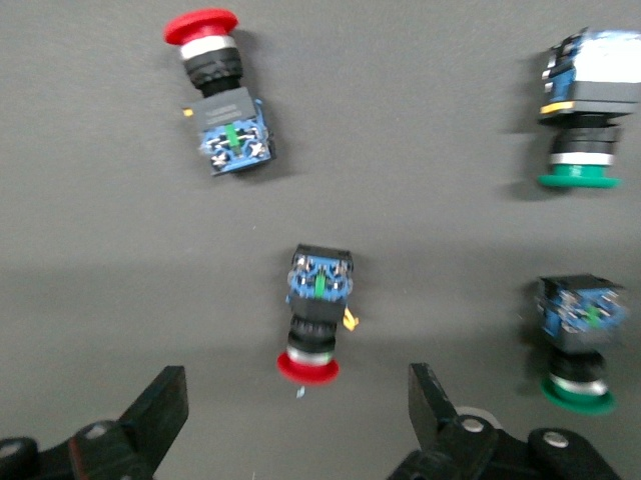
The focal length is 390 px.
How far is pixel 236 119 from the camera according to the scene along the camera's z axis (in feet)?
0.652

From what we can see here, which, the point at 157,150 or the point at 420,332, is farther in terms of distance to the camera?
the point at 420,332

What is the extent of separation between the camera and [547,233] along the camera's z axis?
9.33 inches

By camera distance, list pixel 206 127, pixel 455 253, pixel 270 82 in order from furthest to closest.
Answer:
pixel 455 253 > pixel 270 82 > pixel 206 127

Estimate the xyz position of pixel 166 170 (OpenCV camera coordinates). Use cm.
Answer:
(-9.4, -4.5, 23.3)

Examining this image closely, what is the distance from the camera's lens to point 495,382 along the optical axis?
26.0 cm

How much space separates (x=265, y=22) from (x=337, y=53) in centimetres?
4.3

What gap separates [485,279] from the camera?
0.802 feet

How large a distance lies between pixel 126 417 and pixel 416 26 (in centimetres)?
22.6

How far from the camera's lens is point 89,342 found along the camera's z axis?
0.259 metres

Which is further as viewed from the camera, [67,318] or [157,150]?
[67,318]

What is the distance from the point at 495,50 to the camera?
8.44 inches

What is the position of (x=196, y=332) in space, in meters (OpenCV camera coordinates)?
(-0.084, 0.059, 0.256)

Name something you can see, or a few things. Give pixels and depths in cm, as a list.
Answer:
- red-capped button (315,319): 22.1 cm

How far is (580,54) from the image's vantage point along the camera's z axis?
19.0 centimetres

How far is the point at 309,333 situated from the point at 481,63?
0.592 feet

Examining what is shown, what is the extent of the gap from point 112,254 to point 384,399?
0.203 meters

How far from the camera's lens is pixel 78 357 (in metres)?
0.262
